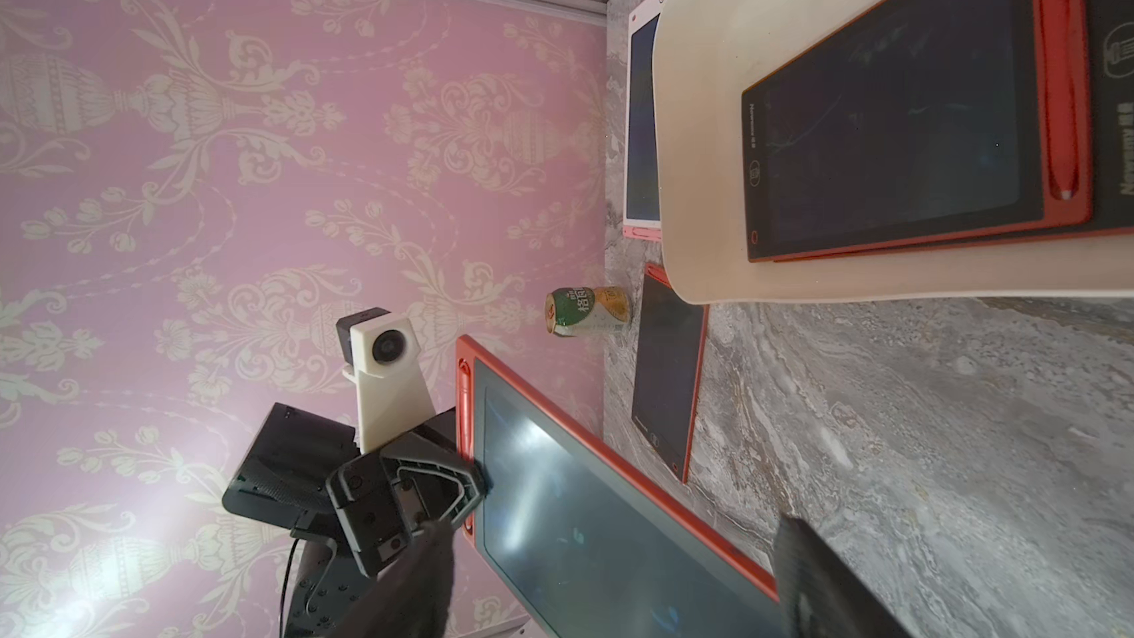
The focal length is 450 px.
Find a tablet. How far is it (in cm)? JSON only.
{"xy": [918, 134], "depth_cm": 26.4}
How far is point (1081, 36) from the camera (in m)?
0.20
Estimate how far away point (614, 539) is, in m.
0.18
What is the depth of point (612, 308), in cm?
63.1
